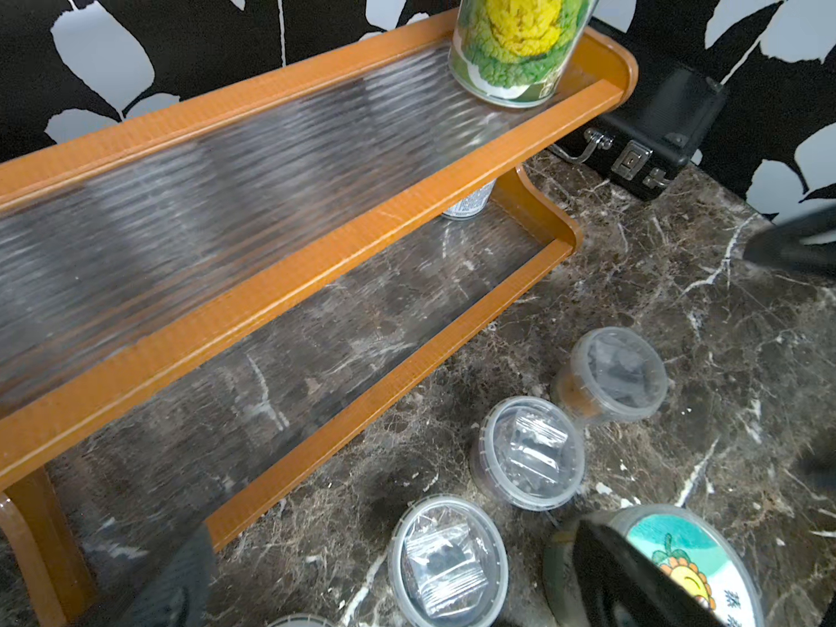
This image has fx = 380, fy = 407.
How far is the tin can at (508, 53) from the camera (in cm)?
24.9
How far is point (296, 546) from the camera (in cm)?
26.7
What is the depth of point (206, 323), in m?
0.164
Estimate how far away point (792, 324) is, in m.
0.413
